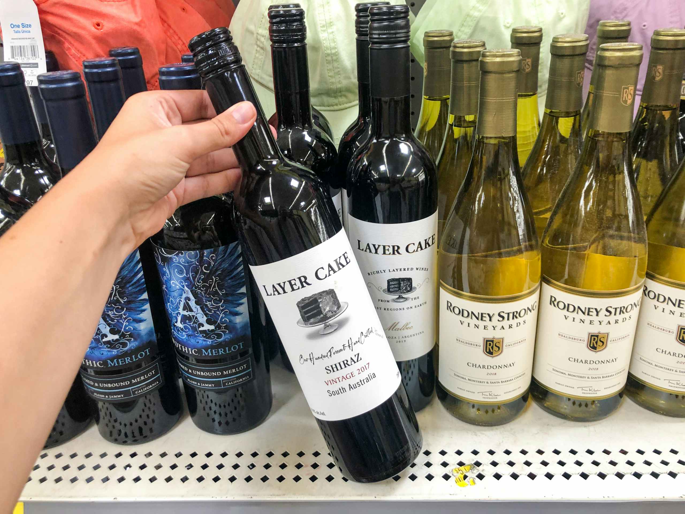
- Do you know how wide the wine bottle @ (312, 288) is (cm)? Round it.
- Just about 6 cm.
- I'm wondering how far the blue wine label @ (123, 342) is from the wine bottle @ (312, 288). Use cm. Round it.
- They're about 16 cm apart.
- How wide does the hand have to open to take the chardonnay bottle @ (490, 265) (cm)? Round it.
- 7 cm, roughly.
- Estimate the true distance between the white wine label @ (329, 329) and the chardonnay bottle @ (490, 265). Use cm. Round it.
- 15 cm
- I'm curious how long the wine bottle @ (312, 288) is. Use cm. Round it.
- It's 31 cm long.
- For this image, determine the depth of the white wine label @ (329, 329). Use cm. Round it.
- Somewhere near 46 cm.
